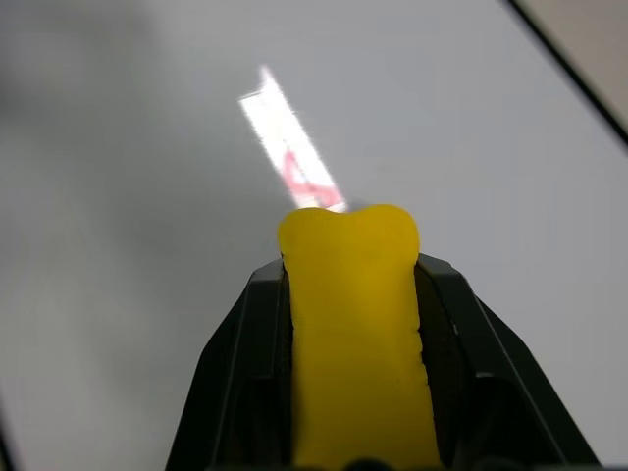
front-most of the red drawing at x=319, y=192, the eraser at x=358, y=335	The eraser
farther one between point x=351, y=247 and point x=70, y=388	Point x=70, y=388
more distant of point x=409, y=224 / point x=527, y=352	Point x=409, y=224
